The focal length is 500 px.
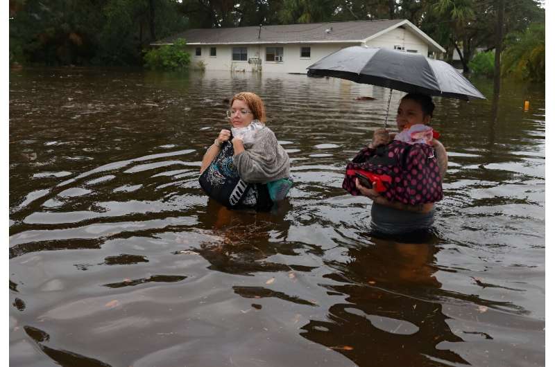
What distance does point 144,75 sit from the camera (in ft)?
110

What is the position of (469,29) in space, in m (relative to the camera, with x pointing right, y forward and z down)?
(19.01, 50.00, -15.29)

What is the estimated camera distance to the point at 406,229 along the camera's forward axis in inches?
177

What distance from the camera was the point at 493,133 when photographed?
35.4ft

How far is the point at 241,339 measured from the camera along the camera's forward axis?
9.70ft

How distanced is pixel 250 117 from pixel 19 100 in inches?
455

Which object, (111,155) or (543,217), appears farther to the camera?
(111,155)

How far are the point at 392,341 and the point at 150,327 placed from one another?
4.74 feet

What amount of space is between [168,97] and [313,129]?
775cm

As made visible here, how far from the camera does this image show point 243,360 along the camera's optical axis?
9.00ft

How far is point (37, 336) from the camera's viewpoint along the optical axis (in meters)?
2.89

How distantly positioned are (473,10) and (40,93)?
39195 mm

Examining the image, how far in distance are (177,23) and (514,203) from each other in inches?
2041

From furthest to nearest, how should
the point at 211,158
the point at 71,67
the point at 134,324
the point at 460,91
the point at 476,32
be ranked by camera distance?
the point at 476,32
the point at 71,67
the point at 211,158
the point at 460,91
the point at 134,324

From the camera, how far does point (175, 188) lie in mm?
6117

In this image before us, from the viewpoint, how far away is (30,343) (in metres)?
2.81

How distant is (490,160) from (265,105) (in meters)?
8.57

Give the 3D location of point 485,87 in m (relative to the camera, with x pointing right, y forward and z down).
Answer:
(10.94, 26.48, -5.04)

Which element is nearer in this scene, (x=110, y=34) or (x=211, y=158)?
(x=211, y=158)

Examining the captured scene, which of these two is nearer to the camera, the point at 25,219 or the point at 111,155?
the point at 25,219

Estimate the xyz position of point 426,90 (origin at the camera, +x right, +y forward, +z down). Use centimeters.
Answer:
(119, 403, -75)

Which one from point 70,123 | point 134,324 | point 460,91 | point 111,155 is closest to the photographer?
point 134,324

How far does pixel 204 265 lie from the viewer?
3.99m
